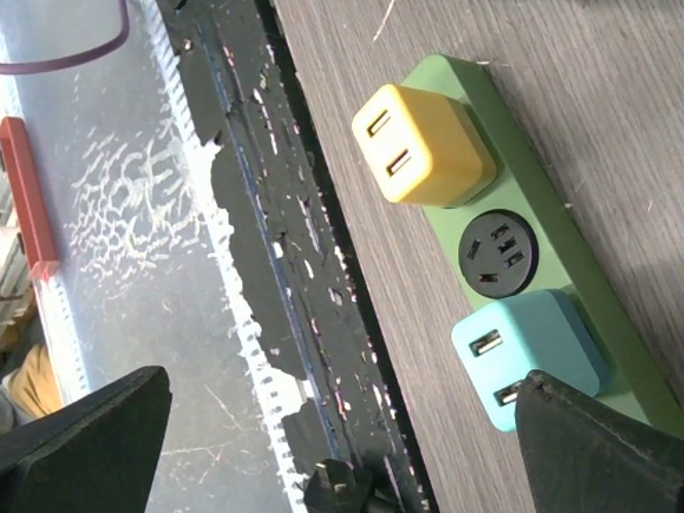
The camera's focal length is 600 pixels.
Q1. Looking at the image, does the yellow plug sit to the right of the end effector?
A1. yes

Q2. Distance of the socket at pixel <497, 241> from the gripper fingertips? Tell me briefly.
A2. The distance separating the socket at pixel <497, 241> from the fingertips is 0.120 m.

Q3. Need depth of the yellow plug from the camera. Tell me briefly.
A3. The z-distance from the camera to the yellow plug is 0.209 m.

